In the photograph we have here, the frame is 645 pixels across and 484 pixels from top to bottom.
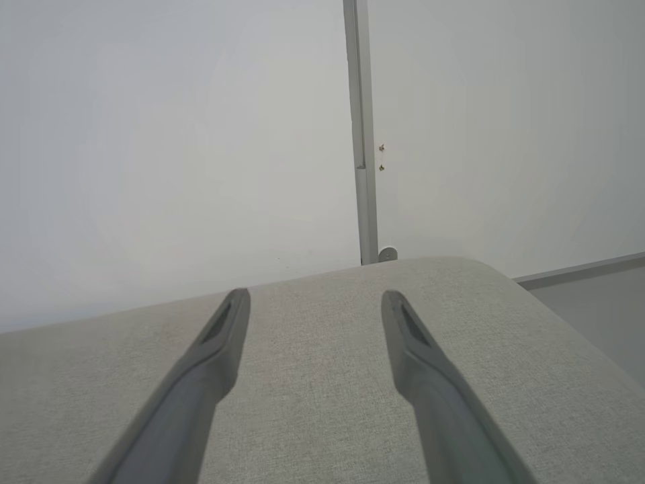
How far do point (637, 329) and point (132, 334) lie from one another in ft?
3.326

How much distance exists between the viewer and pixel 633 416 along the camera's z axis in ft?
0.855

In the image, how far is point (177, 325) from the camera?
15.81 inches

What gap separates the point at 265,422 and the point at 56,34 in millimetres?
569

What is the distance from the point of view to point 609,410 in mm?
267

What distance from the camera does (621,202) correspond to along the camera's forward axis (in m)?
0.827

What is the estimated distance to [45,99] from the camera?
464mm

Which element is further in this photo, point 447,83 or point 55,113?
point 447,83

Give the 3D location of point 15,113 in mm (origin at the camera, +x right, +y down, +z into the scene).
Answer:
(-452, -189, 463)

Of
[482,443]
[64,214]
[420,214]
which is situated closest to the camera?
[482,443]

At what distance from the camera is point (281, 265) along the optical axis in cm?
64.5

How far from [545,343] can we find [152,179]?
576 mm

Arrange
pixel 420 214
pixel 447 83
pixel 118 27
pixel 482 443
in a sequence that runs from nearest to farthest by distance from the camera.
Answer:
pixel 482 443 < pixel 118 27 < pixel 447 83 < pixel 420 214

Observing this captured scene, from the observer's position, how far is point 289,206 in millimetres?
600

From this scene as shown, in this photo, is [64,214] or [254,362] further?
[64,214]

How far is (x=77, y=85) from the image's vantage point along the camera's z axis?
0.466m

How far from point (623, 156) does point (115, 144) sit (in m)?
1.058

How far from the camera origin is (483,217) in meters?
0.764

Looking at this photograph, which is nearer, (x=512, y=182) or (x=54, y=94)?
(x=54, y=94)

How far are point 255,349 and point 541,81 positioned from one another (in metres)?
0.735

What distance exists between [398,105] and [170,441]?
655mm

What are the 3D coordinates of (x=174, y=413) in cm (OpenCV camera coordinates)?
(-3.0, 3.5, 6.7)

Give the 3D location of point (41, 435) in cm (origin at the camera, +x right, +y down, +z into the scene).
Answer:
(-24.6, 17.0, 27.5)
